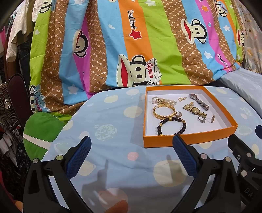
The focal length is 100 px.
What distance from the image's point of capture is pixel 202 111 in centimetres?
22.1

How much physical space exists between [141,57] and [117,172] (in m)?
0.476

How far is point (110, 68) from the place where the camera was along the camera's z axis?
18.94 inches

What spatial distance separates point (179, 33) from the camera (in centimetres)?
41.3

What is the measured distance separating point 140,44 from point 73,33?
372 millimetres

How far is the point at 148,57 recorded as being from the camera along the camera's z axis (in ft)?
1.471

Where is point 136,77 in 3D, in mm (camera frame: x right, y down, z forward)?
(24, -130, 442)

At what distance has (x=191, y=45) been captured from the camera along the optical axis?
42.6 centimetres

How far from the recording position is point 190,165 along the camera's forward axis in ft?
0.203

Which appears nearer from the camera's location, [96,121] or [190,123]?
[190,123]

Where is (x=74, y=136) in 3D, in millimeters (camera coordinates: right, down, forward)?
(-141, 76, 216)

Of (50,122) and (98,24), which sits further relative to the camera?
(98,24)

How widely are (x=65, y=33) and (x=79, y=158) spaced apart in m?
0.574

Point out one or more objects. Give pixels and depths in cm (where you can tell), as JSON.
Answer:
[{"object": "silver watch", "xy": [199, 101], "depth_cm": 24.8}, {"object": "gold bangle", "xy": [162, 111]}, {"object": "striped cartoon-monkey sheet", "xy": [139, 49], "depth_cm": 44.4}, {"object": "green cushion", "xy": [41, 129]}, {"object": "orange box", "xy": [188, 138], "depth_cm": 14.5}, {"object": "pearl bracelet", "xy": [162, 100]}]

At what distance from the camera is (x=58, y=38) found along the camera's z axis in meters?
0.313

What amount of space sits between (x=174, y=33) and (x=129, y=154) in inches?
24.06

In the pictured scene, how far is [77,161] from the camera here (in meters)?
0.069

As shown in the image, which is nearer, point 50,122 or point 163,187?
point 163,187
